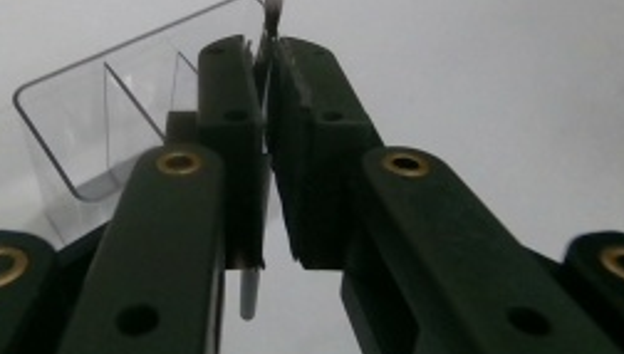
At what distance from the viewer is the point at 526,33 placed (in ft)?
1.554

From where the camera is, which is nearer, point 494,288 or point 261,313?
point 494,288

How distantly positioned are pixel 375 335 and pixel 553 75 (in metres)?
0.427

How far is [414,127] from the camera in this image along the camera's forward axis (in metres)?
0.386

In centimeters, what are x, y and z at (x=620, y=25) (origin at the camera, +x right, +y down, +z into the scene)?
(27.3, -13.7, 51.5)

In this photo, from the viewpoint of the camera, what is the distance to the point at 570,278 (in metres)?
0.070

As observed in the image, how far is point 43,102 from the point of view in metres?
0.209

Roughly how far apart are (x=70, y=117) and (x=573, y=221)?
32.2cm

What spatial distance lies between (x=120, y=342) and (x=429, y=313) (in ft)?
0.112

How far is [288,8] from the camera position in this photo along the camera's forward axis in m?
0.412

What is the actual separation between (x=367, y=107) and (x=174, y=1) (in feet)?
0.533

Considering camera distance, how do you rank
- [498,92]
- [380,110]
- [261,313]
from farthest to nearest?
[498,92] → [380,110] → [261,313]

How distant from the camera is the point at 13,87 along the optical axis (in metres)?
0.309

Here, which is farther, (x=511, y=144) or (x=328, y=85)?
(x=511, y=144)

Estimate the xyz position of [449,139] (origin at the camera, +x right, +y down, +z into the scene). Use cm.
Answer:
(9.3, -2.7, 39.0)

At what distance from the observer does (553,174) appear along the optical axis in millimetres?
400

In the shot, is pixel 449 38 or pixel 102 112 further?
pixel 449 38

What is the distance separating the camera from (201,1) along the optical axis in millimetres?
391

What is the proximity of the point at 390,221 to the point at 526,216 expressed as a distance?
32.7 cm

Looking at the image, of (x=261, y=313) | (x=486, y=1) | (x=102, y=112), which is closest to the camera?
(x=102, y=112)

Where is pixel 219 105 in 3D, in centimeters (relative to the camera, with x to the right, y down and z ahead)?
(-1.6, -1.2, 9.2)

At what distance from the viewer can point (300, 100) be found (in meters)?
0.093

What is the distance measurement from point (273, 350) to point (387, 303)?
0.705 ft
